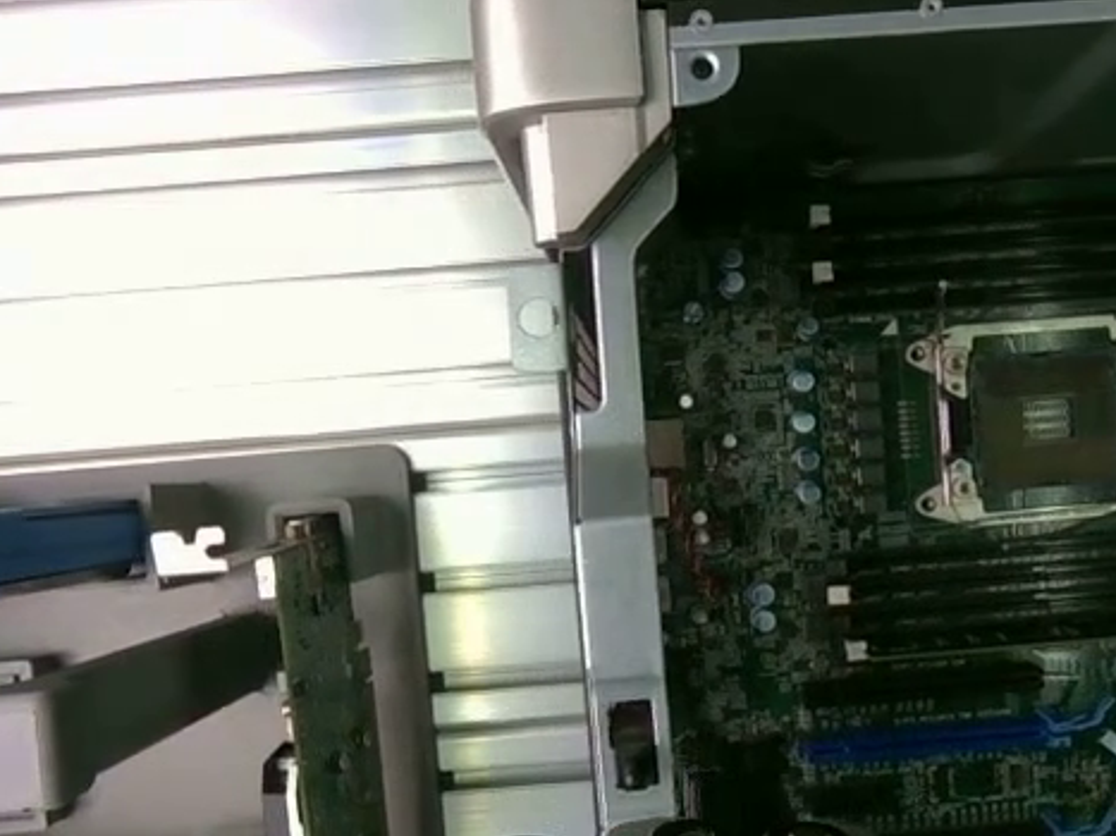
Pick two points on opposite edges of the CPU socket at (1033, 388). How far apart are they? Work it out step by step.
Actual size ≈ 7.2 cm
Endpoints: (1029, 320), (1042, 511)
Size in pixels = √((1042 − 1029)² + (511 − 320)²) = 191 px
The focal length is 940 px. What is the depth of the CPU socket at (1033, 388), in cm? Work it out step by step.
Depth = focal length × actual size / size in pixels = 940 × 7.2 / 191 = 35.4 cm
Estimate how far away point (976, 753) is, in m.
0.356
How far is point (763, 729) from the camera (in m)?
0.355
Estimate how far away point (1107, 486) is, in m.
0.353
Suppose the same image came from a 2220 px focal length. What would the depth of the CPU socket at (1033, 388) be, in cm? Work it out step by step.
Depth = focal length × actual size / size in pixels = 2220 × 7.2 / 191 = 83.7 cm
